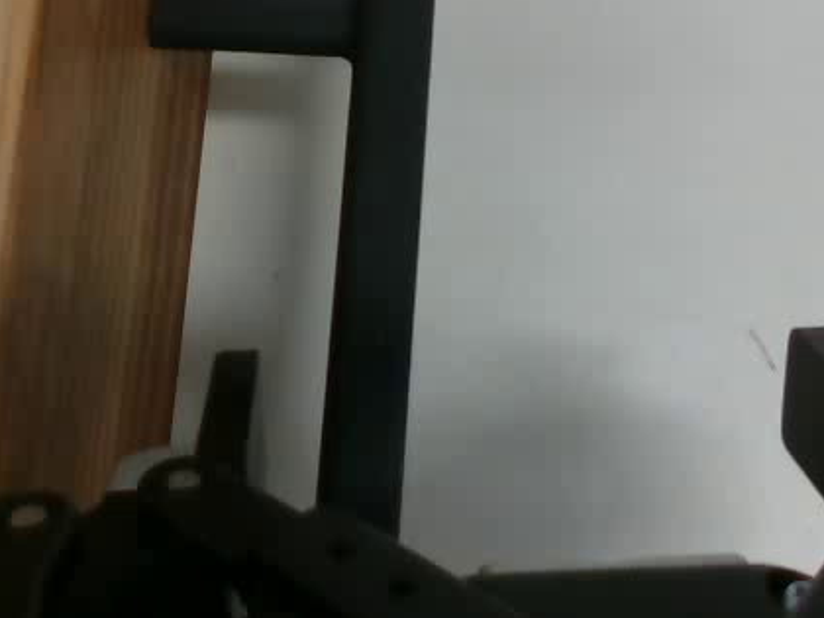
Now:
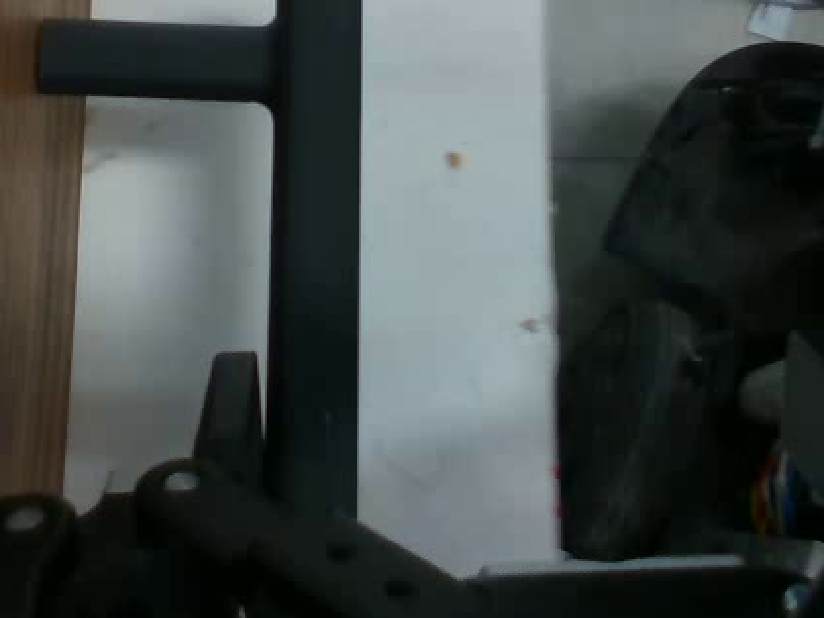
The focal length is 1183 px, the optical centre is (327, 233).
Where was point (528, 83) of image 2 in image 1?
out of view
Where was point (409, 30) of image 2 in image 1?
out of view
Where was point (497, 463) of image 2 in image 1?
out of view
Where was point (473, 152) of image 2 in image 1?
out of view
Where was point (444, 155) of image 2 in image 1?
out of view
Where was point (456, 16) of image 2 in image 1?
out of view
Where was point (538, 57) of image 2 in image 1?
out of view
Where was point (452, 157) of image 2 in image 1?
out of view
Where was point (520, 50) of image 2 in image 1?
out of view
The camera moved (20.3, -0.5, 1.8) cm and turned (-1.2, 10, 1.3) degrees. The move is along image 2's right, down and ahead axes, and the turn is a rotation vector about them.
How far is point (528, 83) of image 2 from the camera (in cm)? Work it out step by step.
In image 1: out of view, so can't triangulate
Depth ≈ 28.0 cm
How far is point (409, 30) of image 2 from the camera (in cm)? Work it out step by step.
In image 1: out of view, so can't triangulate
Depth ≈ 27.7 cm
